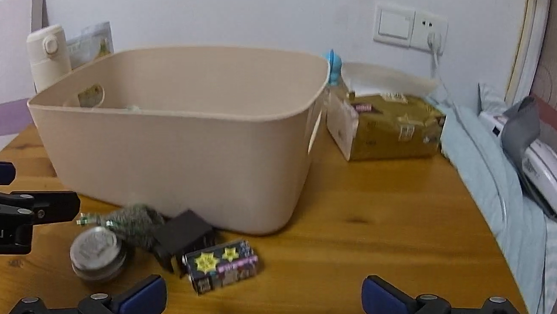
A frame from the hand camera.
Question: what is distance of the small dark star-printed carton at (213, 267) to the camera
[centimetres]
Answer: 22 centimetres

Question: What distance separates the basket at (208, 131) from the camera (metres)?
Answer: 0.20 metres

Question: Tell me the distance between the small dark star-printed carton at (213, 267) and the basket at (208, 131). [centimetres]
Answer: 9 centimetres

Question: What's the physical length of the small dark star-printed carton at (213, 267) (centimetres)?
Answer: 5 centimetres

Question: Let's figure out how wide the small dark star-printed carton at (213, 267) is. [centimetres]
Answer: 3 centimetres

